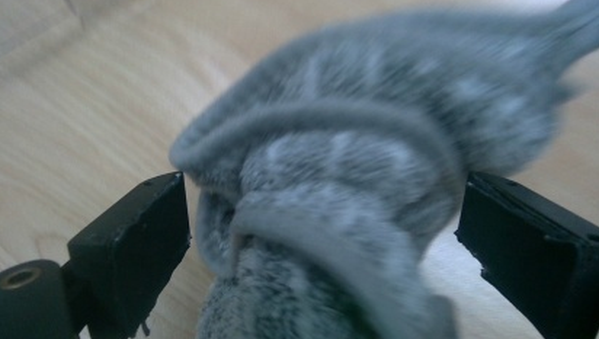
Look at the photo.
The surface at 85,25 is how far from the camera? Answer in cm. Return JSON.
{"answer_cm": 18.2}
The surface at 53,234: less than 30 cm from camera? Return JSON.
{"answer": true}
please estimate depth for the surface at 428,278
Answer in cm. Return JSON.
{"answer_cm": 13.2}
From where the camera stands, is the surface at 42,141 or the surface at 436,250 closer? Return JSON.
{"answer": "surface at 436,250"}
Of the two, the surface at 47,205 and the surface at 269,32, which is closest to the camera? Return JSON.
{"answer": "surface at 47,205"}
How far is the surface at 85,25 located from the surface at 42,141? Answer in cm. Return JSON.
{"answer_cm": 7.4}
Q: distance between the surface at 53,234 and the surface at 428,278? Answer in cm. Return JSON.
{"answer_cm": 16.8}
